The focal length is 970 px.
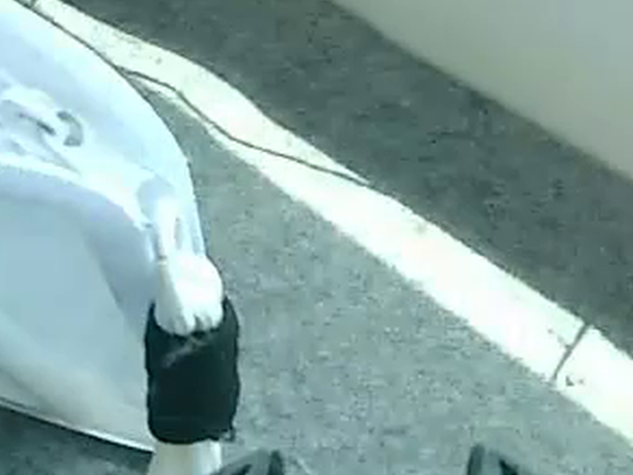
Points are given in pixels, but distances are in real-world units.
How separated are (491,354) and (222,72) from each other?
0.20 metres

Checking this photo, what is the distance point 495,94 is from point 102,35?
201 millimetres

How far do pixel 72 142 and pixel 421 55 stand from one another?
376 mm

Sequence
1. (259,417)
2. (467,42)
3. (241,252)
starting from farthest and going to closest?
(467,42)
(241,252)
(259,417)

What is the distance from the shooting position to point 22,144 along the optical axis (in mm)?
174

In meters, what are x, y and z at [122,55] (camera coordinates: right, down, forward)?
(-0.095, -0.089, 0.490)

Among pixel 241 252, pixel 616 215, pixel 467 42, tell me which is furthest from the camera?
pixel 467 42

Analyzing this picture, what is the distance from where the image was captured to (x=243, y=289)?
1.288ft

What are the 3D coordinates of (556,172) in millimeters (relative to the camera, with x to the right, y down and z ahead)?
(116, -32, 472)

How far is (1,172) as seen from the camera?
0.17 meters

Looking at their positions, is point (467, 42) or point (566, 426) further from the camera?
point (467, 42)

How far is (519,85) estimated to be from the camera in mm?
498

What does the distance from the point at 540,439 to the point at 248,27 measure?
27.4 centimetres

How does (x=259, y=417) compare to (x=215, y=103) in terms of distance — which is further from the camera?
(x=215, y=103)

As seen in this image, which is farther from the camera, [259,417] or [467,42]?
[467,42]

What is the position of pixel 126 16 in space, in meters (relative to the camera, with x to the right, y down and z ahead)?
(-0.097, -0.113, 0.513)

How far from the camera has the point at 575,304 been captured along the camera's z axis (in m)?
0.41

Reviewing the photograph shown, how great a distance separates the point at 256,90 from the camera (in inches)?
19.08

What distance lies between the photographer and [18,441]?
33.1cm

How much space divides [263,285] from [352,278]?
0.04 meters

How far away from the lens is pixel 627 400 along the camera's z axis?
379 mm

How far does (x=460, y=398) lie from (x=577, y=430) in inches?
1.81

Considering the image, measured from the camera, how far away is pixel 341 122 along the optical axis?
47.7 centimetres
